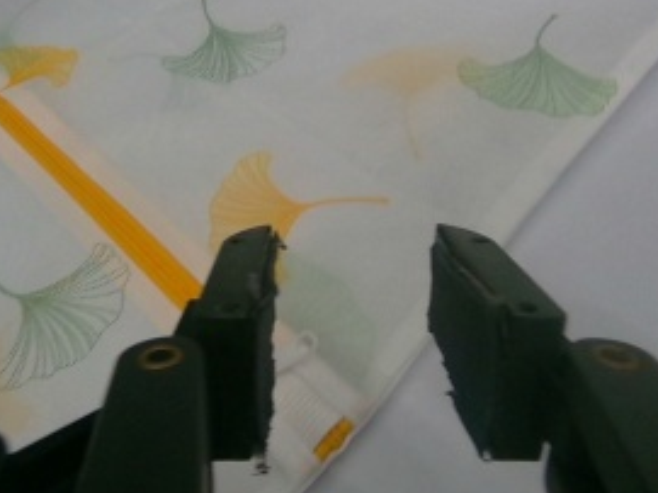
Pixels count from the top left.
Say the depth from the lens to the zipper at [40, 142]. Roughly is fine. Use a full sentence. From the viewpoint of this photo, the zipper at [40, 142] is 21 cm away.
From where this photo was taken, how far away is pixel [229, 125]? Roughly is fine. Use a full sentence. The picture puts pixel [229, 125] at a depth of 21 cm.
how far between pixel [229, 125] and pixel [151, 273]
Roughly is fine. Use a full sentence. The straight-line distance between pixel [229, 125] and pixel [151, 273] is 7 cm.
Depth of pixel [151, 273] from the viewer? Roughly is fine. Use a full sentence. From where the picture was taken, pixel [151, 273] is about 18 cm away.
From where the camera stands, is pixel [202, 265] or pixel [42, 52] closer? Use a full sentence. Measured from the camera, the closer of pixel [202, 265] and pixel [42, 52] is pixel [202, 265].
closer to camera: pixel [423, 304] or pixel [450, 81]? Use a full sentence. Of pixel [423, 304] and pixel [450, 81], the lower depth value goes to pixel [423, 304].
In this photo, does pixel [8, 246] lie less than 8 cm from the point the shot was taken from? no
